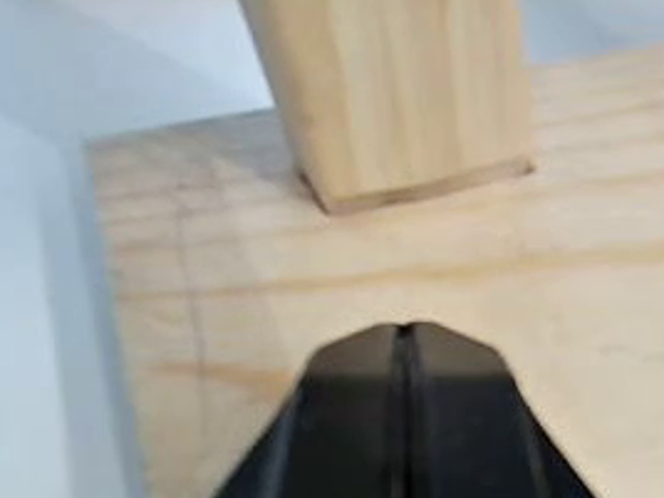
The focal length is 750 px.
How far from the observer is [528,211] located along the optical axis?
127mm

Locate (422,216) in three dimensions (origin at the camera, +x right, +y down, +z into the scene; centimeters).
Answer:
(1.5, -0.5, 12.6)

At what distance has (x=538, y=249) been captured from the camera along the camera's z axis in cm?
12.0

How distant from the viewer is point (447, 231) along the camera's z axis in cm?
12.3

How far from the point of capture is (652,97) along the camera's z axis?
0.506 ft

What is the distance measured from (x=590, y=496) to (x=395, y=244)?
64 millimetres

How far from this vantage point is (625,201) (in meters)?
0.129

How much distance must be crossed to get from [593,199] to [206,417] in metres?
0.075

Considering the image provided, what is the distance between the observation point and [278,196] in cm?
13.0

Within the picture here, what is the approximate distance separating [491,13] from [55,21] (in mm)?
133

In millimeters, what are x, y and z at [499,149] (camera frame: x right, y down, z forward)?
(29, -17, 131)

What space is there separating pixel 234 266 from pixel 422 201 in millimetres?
34

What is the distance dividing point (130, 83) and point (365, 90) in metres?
0.086

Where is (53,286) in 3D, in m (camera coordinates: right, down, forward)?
(-0.047, 0.007, 0.131)

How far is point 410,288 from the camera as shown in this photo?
11.4 cm

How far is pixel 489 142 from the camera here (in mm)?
130

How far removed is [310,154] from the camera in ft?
0.411
